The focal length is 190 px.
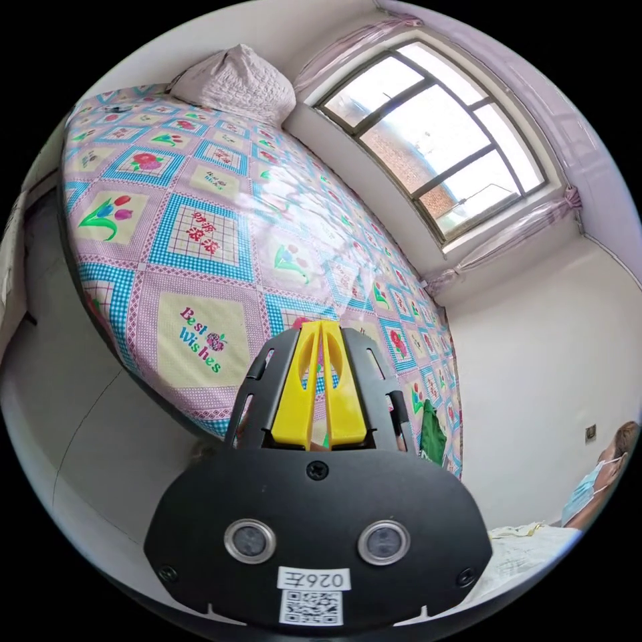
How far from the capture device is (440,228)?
5.886ft

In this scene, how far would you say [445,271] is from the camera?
70.33 inches

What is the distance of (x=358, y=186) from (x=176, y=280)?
1.97 meters

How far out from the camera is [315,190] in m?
0.96

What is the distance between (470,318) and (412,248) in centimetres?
100.9

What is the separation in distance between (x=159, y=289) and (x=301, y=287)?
14.17 inches

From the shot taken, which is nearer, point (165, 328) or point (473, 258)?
point (165, 328)

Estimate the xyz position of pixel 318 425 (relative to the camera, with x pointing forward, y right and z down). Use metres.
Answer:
(0.388, -0.014, 0.221)

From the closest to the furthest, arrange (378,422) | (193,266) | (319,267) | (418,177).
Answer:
(378,422)
(193,266)
(319,267)
(418,177)

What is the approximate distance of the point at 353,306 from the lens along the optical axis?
2.261 feet

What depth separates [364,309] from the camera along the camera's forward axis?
2.421 ft

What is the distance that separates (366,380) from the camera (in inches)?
3.26

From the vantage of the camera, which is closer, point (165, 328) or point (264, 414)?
point (264, 414)

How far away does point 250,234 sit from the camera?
18.64 inches

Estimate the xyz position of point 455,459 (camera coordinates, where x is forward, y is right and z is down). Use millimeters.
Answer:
(881, 869, 881)

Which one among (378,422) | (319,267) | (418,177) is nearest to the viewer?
(378,422)

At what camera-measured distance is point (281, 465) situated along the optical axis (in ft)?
0.15

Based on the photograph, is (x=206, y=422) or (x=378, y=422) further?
(x=206, y=422)

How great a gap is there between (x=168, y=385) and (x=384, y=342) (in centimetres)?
71.5

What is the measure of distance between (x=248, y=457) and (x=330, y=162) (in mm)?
2274

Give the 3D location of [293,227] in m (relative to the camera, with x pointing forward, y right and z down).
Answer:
(0.637, -0.118, -0.370)

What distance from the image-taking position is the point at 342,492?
0.134 ft

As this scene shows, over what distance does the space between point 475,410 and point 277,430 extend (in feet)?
5.57
